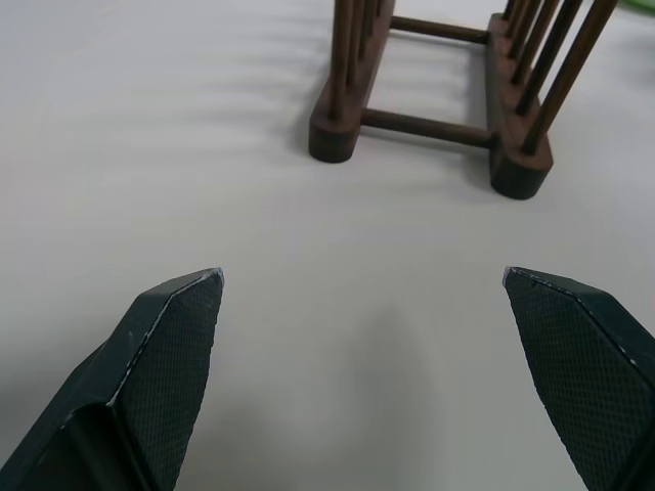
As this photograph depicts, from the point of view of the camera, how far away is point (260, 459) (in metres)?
0.098

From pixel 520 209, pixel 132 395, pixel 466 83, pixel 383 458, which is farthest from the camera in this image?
pixel 466 83

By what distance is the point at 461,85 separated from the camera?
0.262m

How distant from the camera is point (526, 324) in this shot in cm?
9.2

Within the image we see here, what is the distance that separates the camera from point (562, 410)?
0.077m

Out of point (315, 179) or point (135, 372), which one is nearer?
point (135, 372)

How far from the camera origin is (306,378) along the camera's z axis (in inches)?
4.59

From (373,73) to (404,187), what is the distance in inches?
3.63

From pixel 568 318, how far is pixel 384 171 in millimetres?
124

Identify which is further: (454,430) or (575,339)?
(454,430)

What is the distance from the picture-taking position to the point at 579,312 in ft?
0.240

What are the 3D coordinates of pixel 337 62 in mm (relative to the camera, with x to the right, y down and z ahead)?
(4, -84, 183)

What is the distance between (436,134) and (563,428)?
16.2 cm

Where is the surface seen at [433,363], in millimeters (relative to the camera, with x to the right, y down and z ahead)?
(33, 36, 125)

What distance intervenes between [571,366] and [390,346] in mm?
60

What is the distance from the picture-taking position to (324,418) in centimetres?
11.1

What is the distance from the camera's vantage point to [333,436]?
4.25 inches

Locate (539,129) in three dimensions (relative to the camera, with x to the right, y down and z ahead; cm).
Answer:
(9.5, -5.3, 17.9)

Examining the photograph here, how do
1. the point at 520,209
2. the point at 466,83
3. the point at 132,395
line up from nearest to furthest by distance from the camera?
1. the point at 132,395
2. the point at 520,209
3. the point at 466,83

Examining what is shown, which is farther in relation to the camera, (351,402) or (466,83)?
(466,83)

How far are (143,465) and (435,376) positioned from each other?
8.6 centimetres

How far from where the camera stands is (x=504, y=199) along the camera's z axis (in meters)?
0.183

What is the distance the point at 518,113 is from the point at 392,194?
0.091m
